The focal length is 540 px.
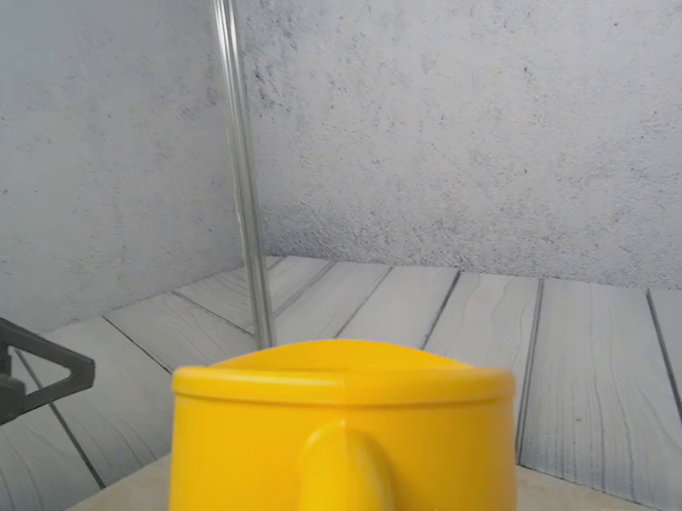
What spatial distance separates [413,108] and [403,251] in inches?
8.04

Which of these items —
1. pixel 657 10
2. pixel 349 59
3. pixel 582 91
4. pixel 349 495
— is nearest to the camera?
pixel 349 495

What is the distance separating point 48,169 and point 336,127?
42.7cm

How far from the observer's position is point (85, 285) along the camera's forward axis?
0.818 m

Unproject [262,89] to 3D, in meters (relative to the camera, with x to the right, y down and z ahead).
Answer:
(-0.137, -0.269, 0.945)

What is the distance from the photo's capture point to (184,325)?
0.956m

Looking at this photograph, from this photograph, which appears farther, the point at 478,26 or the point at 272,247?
the point at 272,247

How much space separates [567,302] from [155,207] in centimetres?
64.2

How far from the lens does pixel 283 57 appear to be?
90.1cm

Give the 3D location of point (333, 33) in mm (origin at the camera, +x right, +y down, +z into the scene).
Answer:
(-11, -318, 829)

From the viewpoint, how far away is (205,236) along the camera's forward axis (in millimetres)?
963

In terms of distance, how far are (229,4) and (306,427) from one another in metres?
0.945

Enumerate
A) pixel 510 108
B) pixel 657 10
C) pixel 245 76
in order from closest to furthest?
pixel 657 10 → pixel 510 108 → pixel 245 76

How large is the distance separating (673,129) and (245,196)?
2.187 feet

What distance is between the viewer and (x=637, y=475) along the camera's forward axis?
0.635 metres

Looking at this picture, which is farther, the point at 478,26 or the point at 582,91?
the point at 478,26

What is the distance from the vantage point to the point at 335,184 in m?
0.898

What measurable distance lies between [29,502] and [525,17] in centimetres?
88.3

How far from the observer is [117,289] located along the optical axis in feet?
2.810

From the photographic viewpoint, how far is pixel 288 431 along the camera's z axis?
0.329 ft

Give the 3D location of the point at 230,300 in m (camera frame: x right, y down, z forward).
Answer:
(-0.207, 0.081, 1.013)

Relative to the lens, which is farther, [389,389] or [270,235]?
[270,235]

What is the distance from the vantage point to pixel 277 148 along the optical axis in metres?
0.959
